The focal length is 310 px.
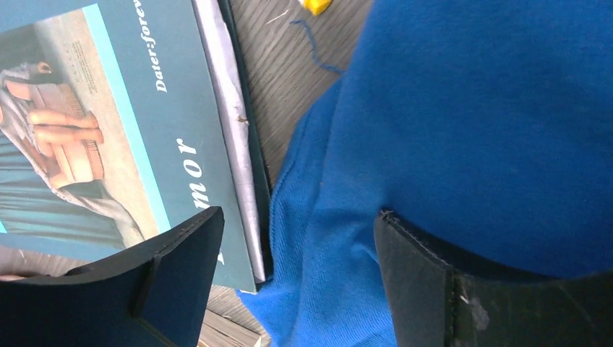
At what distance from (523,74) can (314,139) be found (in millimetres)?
85

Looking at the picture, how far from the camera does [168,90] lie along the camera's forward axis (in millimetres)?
147

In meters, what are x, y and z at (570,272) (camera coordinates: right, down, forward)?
(0.101, 0.036, 0.116)

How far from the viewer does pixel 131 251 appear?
0.304 feet

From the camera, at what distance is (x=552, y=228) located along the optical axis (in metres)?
0.116

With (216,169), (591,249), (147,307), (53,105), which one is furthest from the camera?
(53,105)

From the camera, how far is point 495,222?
0.403 feet

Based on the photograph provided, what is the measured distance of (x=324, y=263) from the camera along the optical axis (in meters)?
0.156

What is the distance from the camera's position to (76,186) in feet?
0.651

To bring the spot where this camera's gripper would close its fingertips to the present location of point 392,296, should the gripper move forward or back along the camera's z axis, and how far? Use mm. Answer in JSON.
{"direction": "back", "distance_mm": 27}

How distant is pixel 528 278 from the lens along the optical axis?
6.7 cm

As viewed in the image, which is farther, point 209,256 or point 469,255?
point 209,256

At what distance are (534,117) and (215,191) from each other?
0.459ft

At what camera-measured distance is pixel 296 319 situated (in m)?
0.185

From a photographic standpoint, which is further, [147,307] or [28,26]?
[28,26]

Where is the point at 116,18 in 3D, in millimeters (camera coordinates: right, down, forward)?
(-86, -73, 142)

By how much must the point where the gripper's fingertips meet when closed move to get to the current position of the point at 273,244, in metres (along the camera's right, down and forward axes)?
(-0.013, 0.019, 0.022)

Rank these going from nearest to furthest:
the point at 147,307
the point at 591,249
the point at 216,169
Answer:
the point at 147,307, the point at 591,249, the point at 216,169

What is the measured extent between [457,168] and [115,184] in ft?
0.601

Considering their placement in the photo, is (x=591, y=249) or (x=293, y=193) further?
(x=293, y=193)

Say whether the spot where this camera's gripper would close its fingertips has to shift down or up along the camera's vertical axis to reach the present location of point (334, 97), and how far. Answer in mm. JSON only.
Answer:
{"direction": "up", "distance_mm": 54}

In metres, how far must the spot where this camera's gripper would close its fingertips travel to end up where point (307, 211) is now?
0.013

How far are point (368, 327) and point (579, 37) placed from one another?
14.2 centimetres

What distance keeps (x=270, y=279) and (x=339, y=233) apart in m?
0.058

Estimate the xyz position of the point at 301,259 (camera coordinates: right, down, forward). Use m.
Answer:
(-0.001, 0.044, 0.168)

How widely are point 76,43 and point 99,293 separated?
5.86 inches

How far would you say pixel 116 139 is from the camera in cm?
17.0
